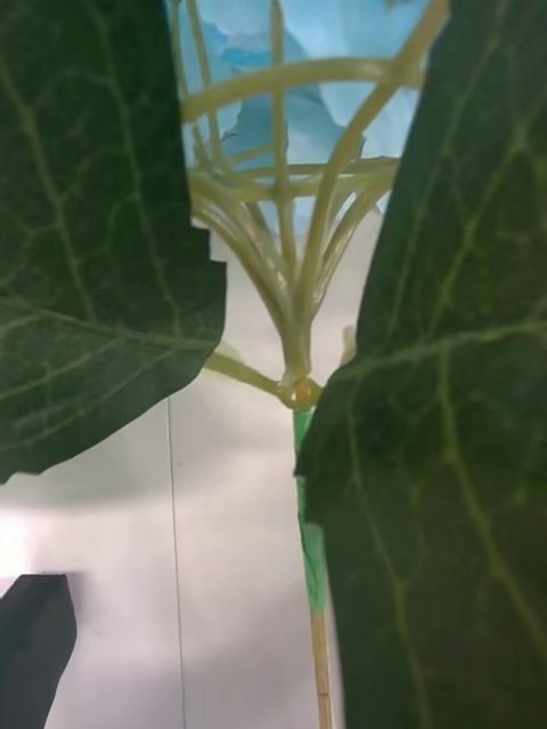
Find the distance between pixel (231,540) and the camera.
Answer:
185 millimetres.
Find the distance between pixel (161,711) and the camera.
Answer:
181 millimetres.
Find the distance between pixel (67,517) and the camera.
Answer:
173 millimetres.
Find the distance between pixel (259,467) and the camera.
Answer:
187 millimetres.
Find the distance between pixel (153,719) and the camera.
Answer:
181 millimetres.
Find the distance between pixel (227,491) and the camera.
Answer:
184 millimetres.
